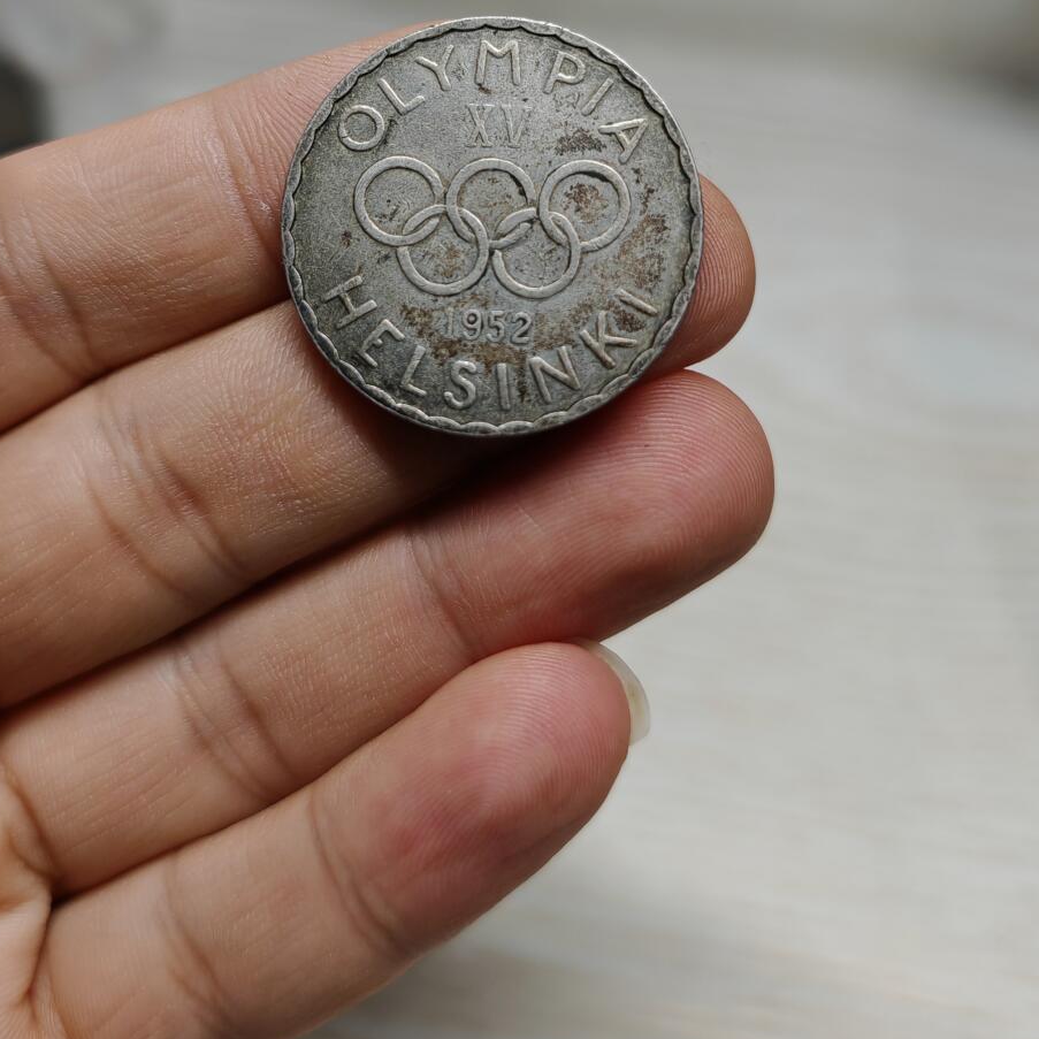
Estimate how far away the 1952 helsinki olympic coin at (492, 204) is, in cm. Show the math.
Opposite edges: (282, 228), (703, 228)
True size ≈ 3.2 cm
Size in pixels = 703 − 282 = 421 px
Focal length ≈ 1610 px
Depth = focal length × true size / size in pixels = 1610 × 3.2 / 421 = 12.2 cm
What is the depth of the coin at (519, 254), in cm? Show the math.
Opposite edges: (280, 227), (704, 230)
True size ≈ 3.2 cm
Size in pixels = √((704 − 280)² + (230 − 227)²) = 424 px
Depth = focal length × true size / size in pixels = 1610 × 3.2 / 424 = 12.2 cm
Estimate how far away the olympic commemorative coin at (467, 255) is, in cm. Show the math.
Opposite edges: (280, 228), (704, 228)
True size ≈ 3.2 cm
Size in pixels = 704 − 280 = 424 px
Depth = focal length × true size / size in pixels = 1610 × 3.2 / 424 = 12.2 cm
